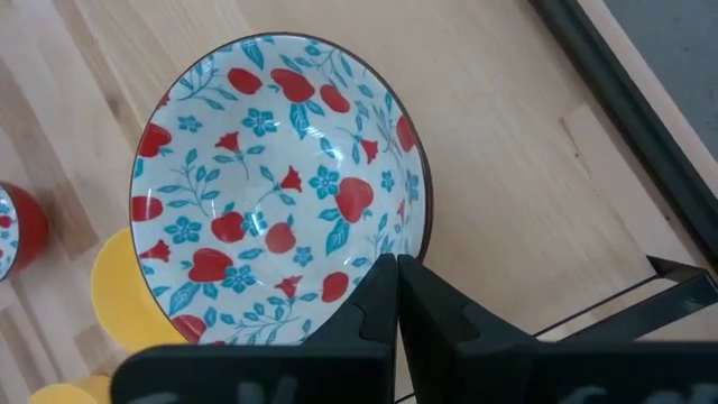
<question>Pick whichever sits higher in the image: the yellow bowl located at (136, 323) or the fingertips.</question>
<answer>The fingertips</answer>
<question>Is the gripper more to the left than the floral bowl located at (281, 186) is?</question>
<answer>No</answer>
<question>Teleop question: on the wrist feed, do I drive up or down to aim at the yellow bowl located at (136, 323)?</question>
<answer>Down</answer>
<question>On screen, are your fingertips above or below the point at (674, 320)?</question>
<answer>Above</answer>
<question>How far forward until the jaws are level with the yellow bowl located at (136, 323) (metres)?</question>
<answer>0.199 m</answer>
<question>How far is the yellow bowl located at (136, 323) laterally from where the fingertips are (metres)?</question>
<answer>0.235 m to the left</answer>
